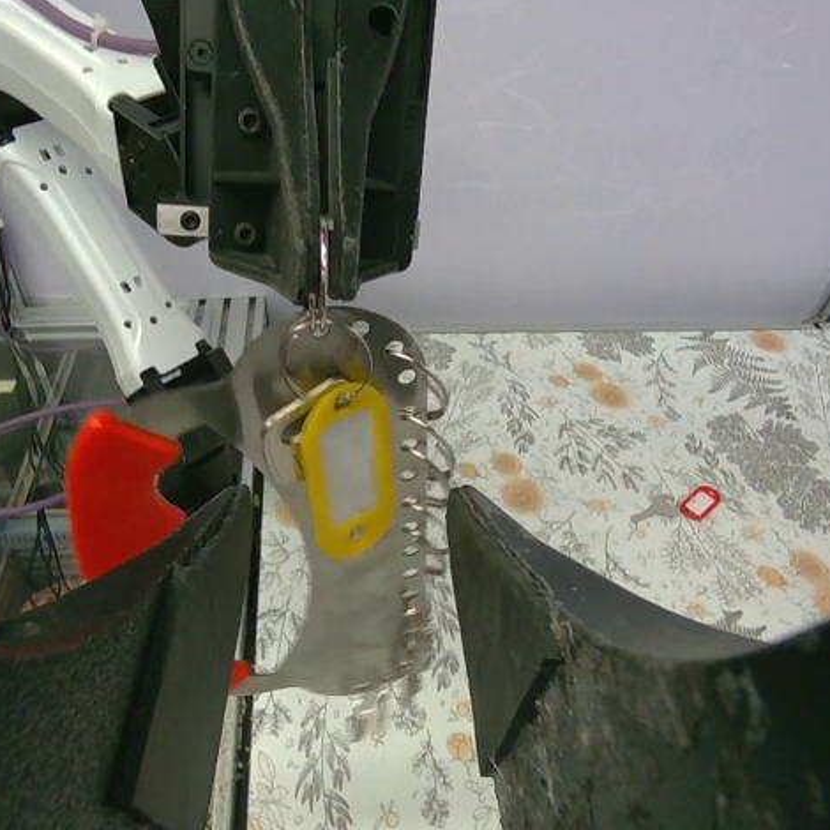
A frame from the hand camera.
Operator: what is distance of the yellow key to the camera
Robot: Approx. 0.140 m.
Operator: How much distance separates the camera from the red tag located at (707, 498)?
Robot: Approx. 0.624 m.
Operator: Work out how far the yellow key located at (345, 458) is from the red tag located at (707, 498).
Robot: Approx. 0.585 m.
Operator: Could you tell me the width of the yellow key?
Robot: Approx. 0.019 m.
